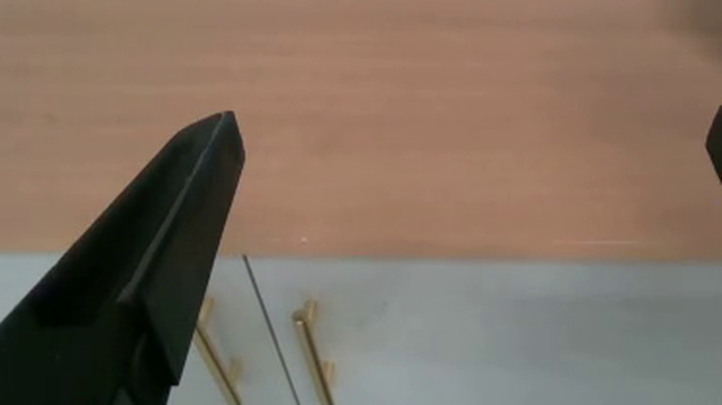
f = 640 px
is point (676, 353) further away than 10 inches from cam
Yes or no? Yes.
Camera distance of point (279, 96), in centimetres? 46.3 centimetres.
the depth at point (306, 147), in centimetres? 42.3 centimetres.
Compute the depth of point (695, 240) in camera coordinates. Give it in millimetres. 339 millimetres.
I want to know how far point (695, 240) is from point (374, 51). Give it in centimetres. 27.3 centimetres.
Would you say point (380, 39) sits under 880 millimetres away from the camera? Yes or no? Yes.
